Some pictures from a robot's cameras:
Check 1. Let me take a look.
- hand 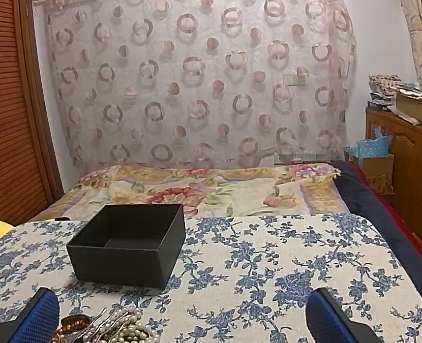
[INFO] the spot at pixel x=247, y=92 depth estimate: 2.14 metres.
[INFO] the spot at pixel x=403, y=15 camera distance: 1.81 metres.
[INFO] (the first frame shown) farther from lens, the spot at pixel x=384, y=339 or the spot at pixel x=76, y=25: The spot at pixel x=76, y=25.
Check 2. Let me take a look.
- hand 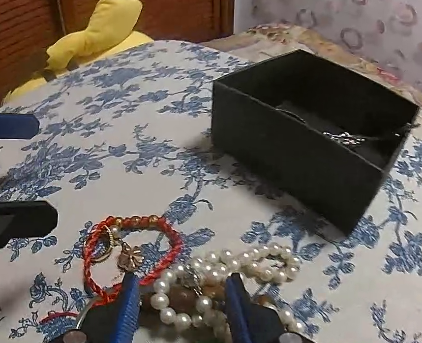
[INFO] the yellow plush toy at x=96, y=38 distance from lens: 0.56 metres.
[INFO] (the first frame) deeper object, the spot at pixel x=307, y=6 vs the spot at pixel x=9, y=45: The spot at pixel x=307, y=6.
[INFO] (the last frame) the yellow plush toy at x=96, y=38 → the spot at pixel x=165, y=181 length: 0.49 metres.
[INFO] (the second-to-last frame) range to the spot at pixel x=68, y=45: 2.04 metres.
